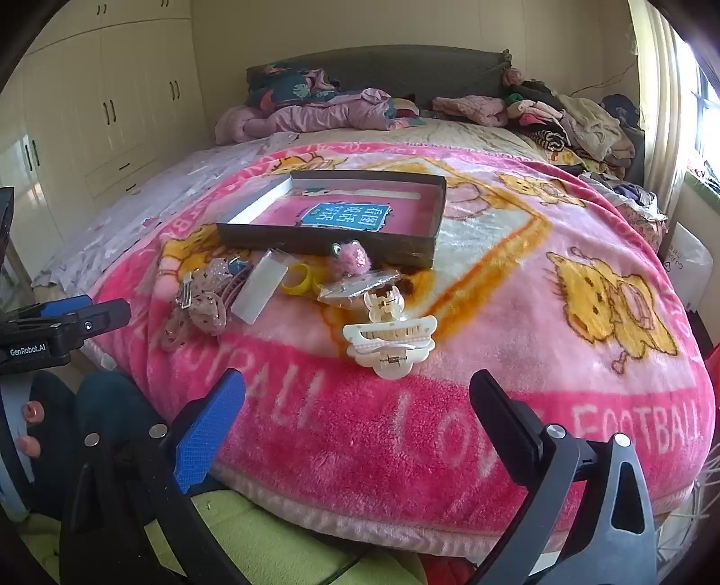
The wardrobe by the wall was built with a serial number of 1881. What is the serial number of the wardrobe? The wardrobe's serial number is 1881.
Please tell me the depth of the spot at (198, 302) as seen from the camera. About 240 mm
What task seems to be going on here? Sorting hair accessories into a box
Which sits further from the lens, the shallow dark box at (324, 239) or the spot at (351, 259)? The shallow dark box
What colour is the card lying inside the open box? Blue
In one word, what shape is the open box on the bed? Rectangular
